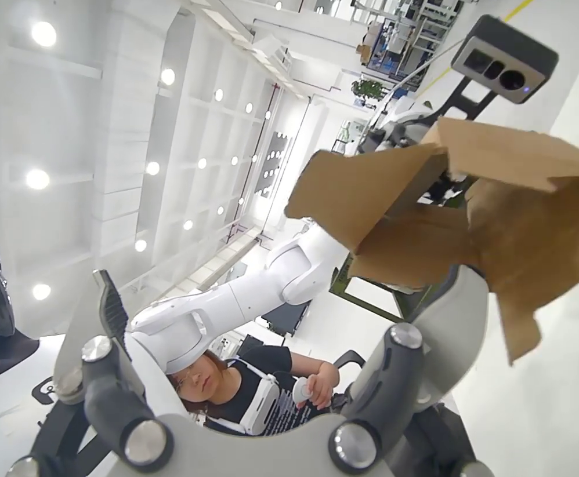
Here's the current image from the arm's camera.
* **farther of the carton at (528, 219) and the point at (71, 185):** point at (71, 185)
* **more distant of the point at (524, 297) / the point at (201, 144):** point at (201, 144)
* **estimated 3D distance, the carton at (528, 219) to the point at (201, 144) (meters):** 5.26
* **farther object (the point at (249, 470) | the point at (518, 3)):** point at (518, 3)
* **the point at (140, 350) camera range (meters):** 0.37
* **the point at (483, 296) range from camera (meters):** 0.08
